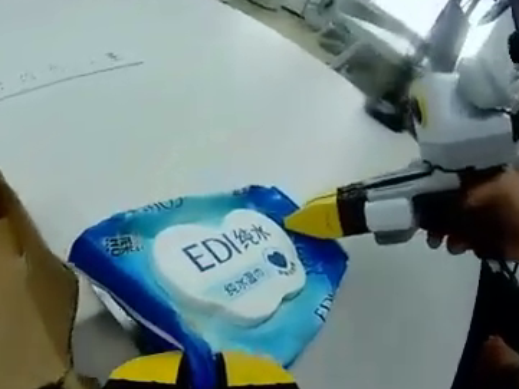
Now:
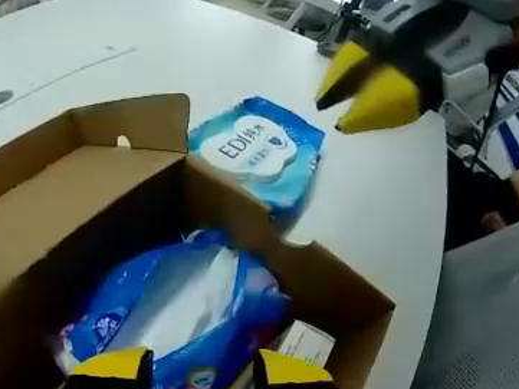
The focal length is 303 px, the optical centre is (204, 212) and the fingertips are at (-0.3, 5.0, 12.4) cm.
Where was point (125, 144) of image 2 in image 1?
[24, 268]
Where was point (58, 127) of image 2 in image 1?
out of view
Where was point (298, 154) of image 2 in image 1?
[305, 287]
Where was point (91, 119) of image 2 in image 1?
[7, 196]
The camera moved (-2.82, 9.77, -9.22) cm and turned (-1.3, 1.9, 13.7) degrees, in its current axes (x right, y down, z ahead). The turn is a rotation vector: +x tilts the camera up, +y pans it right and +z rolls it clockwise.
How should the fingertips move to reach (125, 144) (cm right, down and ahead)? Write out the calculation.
Match in image 1: (24, 268)
Lens distortion: large, but it mostly cancels out here
Without the rotation = (24, 268) rotated by (1.3, -1.9, -13.7) degrees = (29, 305)
Parallax in y = 305 - 144 = 161 px
Pixels from centre = 305 - 212 = 93 px
Depth = (focal length × move down - pixels from centre × move ahead) / parallax = (303 × 9.77 - 93 × (-9.22)) / 161 = (2960.31 - (-857.46)) / 161 = 3817.77 / 161 = 23.7 cm
Right of the camera ≈ -6.4 cm
Down from the camera ≈ -5.5 cm
Offset = (right, down, depth) - fingertips = (-6.4, -5.5, 23.7) - (-0.3, 5.0, 12.4) = (-6.1, -10.5, 11.3) cm
Between the fingers? no
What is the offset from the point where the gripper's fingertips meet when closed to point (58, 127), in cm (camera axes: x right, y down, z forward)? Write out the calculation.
Match in image 1: out of view, so can't triangulate
Estimated depth ≈ 25.4 cm
Right of the camera ≈ -13.8 cm
Down from the camera ≈ -8.0 cm
Offset = (right, down, depth) - fingertips = (-13.8, -8.0, 25.4) - (-0.3, 5.0, 12.4) = (-13.5, -13.0, 13.0) cm
Between the fingers? no
